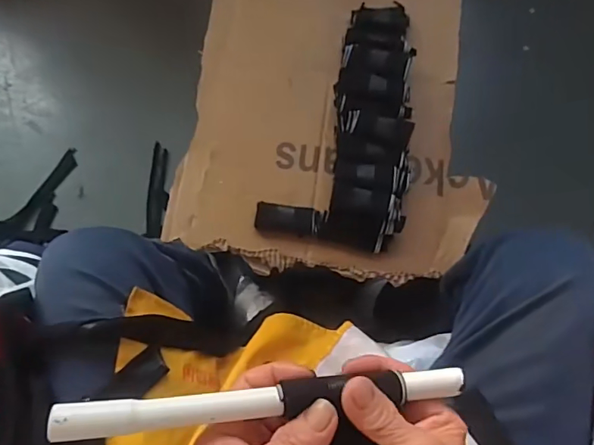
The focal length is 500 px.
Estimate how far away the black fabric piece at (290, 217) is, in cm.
57.9
